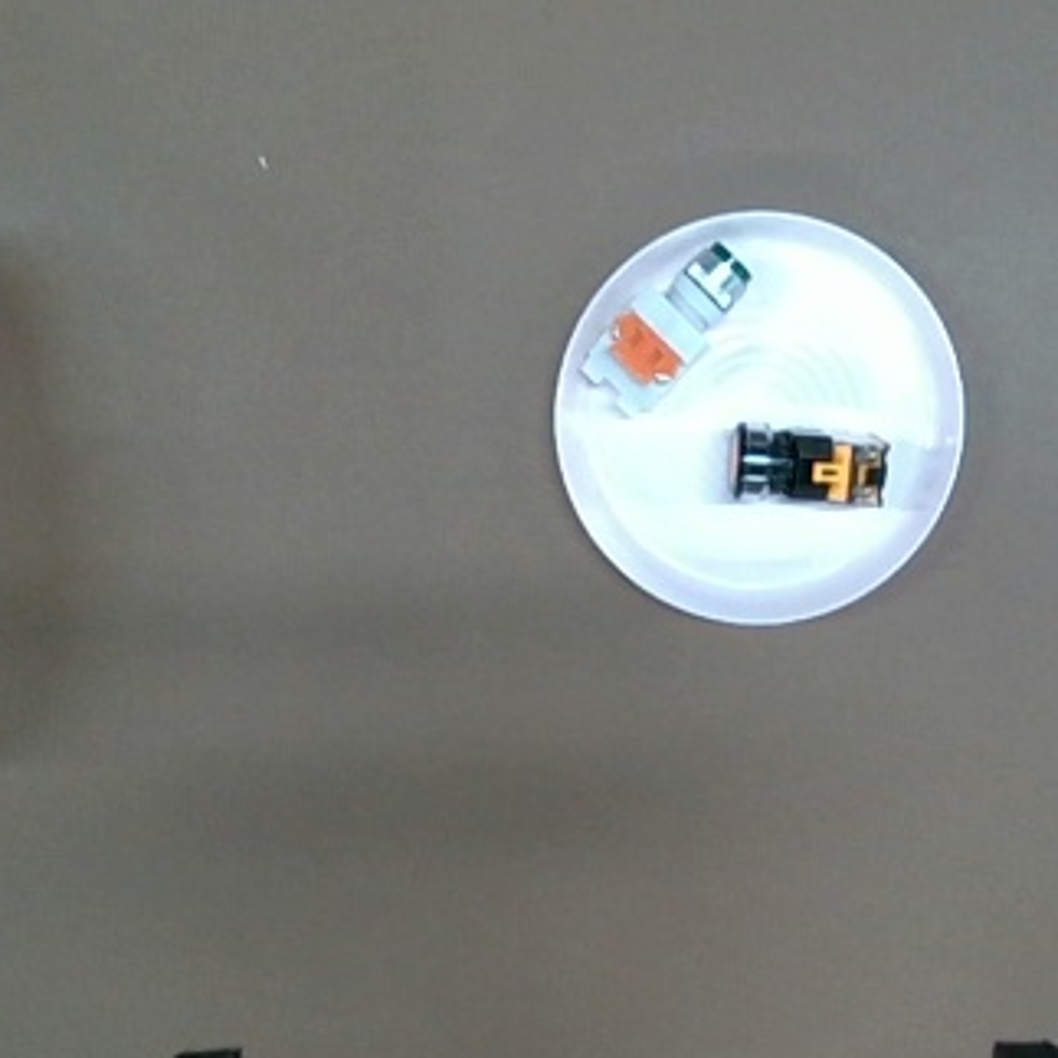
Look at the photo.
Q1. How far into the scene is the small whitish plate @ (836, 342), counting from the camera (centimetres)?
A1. approx. 57.8 centimetres

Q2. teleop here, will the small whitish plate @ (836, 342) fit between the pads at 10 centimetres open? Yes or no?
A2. no

